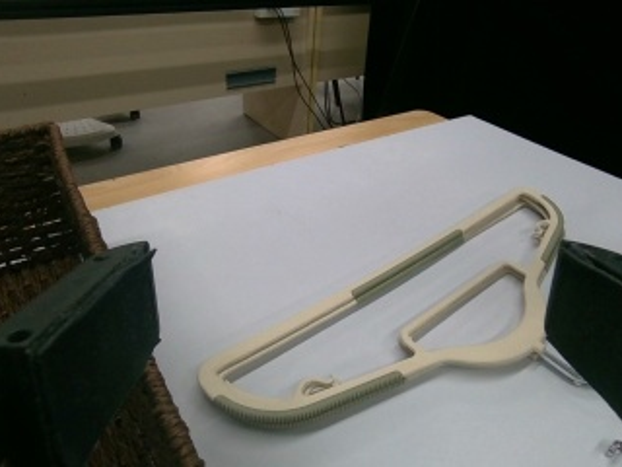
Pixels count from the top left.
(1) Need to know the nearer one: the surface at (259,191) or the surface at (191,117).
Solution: I'd say the surface at (259,191).
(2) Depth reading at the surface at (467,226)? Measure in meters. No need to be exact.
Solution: That's 0.44 meters.
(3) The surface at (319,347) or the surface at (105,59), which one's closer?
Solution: The surface at (319,347) is nearer.
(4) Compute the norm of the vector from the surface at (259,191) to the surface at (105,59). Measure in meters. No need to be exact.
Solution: Roughly 1.11 meters in a straight line.
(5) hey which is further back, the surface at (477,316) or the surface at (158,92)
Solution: The surface at (158,92), by depth.
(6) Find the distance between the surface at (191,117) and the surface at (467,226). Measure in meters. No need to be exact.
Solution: Around 1.98 meters.
